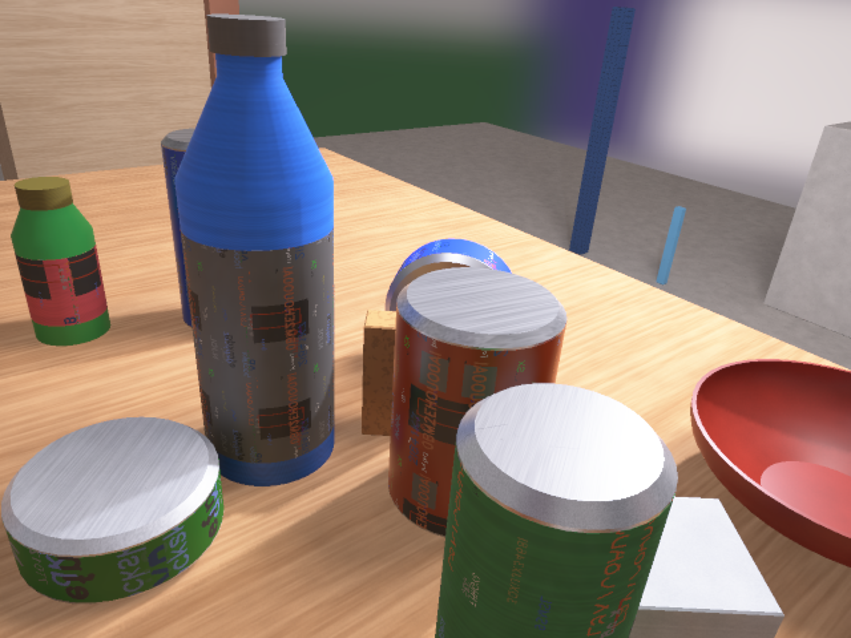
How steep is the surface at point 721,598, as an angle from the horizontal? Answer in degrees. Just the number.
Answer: 0
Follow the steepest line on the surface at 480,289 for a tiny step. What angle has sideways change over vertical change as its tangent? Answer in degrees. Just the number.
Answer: 90
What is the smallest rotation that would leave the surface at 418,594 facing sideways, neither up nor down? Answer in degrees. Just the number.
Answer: 90
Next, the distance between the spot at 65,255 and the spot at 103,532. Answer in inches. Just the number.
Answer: 9
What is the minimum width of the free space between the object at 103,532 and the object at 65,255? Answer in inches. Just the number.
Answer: 6
